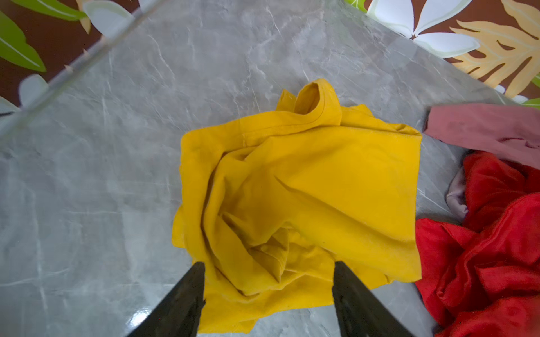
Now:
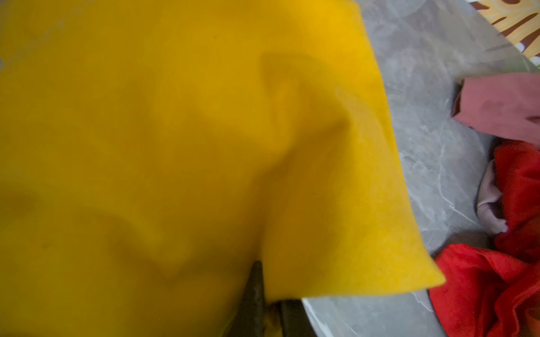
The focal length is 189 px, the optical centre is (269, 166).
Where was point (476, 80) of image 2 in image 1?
[440, 107]
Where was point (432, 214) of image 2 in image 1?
hidden
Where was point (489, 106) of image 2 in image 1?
[451, 125]
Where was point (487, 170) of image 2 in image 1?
[458, 173]
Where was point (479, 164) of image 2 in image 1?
[451, 168]
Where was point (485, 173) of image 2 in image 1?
[455, 175]
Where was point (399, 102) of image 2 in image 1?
hidden
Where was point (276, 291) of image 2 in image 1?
moved
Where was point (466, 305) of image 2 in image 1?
[432, 266]
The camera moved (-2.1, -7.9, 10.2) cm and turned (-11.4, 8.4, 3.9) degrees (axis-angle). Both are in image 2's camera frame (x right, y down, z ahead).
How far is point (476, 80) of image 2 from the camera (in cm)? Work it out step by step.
In image 1: (440, 107)
Lens distortion: small
With the camera's turn undone = (440, 107) rotated by (11.4, -8.4, -3.9) degrees = (402, 61)
Disparity in x = 402 - 476 = -74 px
Pixels from centre = 402 - 269 = 133 px
Depth = (focal length * move right - pixels from centre * move ahead) / disparity = (189 * (-2.1) - 133 * 10.2) / (-74) = (-396.9 - 1356.6) / (-74) = -1753.5 / (-74) = 23.7 cm
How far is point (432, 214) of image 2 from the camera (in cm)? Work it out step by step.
In image 1: hidden, so can't triangulate
Estimated depth: about 20.5 cm
